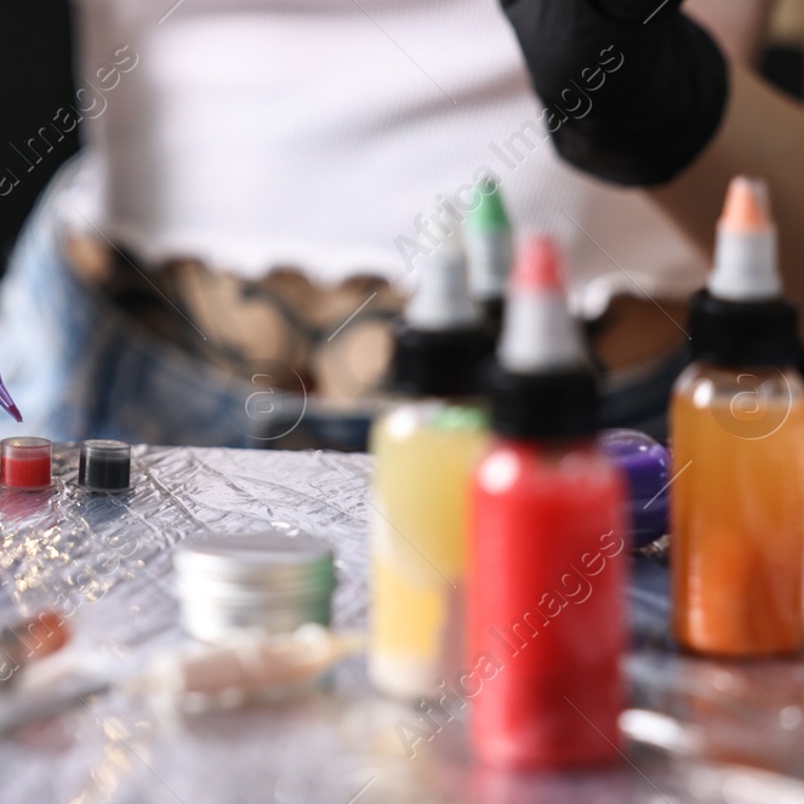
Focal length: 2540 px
is the black bottle cap at (743, 331) behind the blue jeans at (159, 377) depth-wise
Reply YES or NO.
NO.
What's the depth of the spot at (220, 360) in this frame? Use inches.
About 37.3 inches from the camera.
For this image, determine the depth of the spot at (252, 198). Use inches.
It's 37.6 inches away.
So how far away from us is the spot at (175, 113) in this picture? Use inches.
Maybe 38.5 inches.
What's the depth of the spot at (161, 89) in this frame? Use inches.
I'd estimate 38.7 inches.
